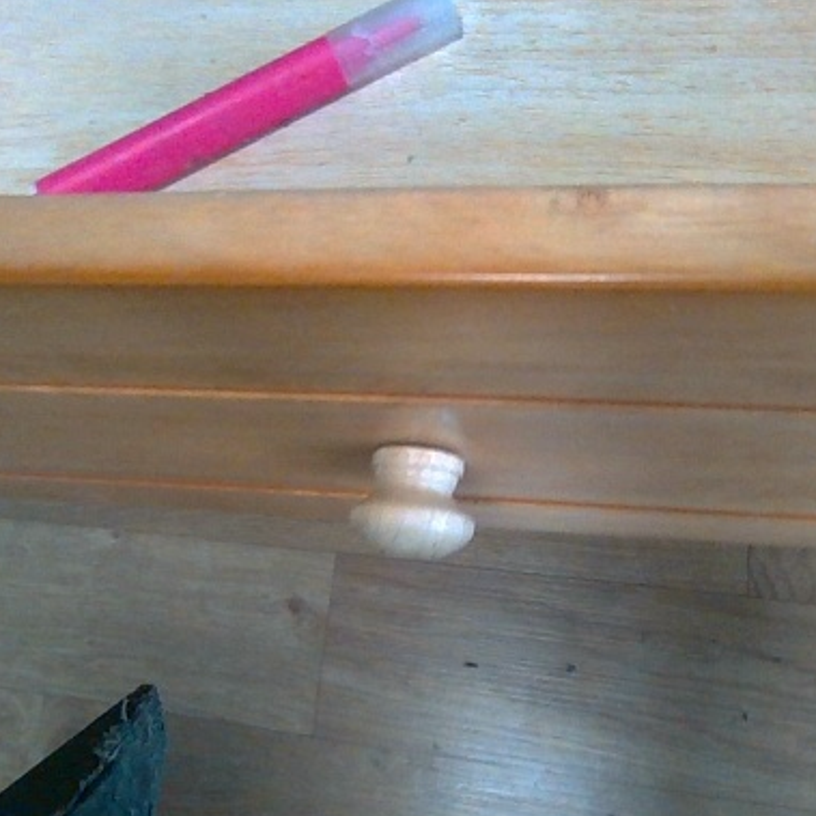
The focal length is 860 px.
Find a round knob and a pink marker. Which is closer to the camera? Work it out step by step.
Round knob: at (412, 517), depth ≈ 16.4 cm
Pink marker: at (416, 22), depth ≈ 23.7 cm
Depths: 16.4 < 23.7
Answer: round knob
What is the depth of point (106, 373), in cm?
14.6
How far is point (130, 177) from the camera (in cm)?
24.1
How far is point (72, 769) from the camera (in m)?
0.081
